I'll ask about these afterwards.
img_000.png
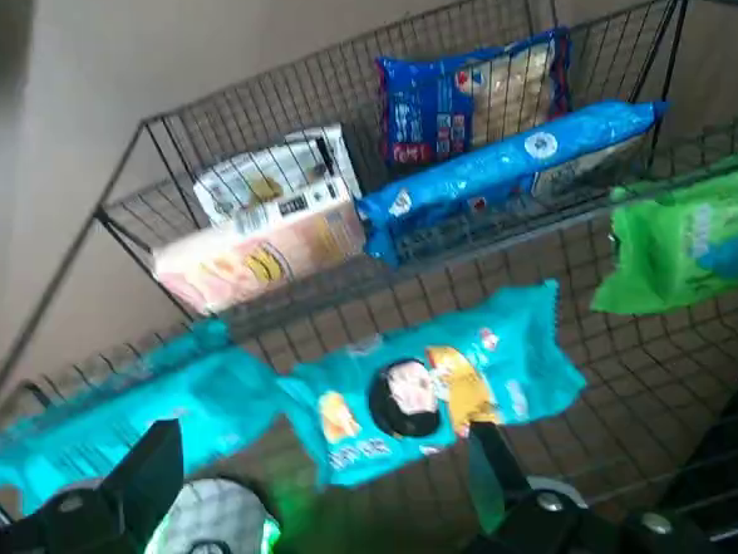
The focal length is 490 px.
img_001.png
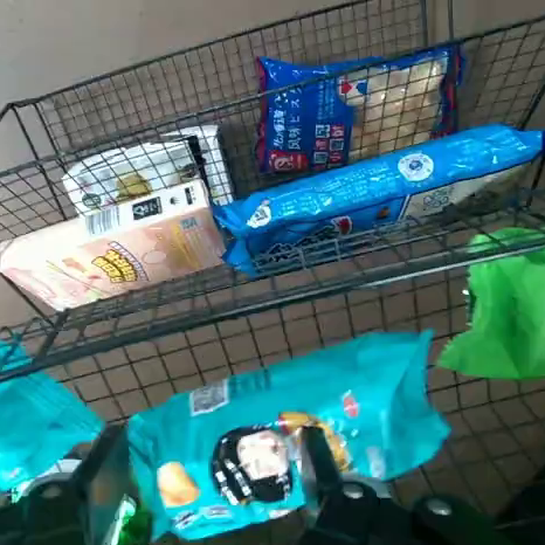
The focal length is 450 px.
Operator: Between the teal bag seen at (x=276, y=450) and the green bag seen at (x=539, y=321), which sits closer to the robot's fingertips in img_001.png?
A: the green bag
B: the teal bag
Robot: B: the teal bag
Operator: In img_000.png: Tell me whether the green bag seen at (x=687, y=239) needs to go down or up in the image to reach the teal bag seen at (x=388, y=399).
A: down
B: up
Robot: A: down
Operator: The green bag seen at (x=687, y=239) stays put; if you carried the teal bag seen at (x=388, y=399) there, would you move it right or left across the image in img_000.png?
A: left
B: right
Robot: B: right
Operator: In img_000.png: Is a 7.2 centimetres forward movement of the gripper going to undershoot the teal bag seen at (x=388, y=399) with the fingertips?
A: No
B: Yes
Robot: A: No
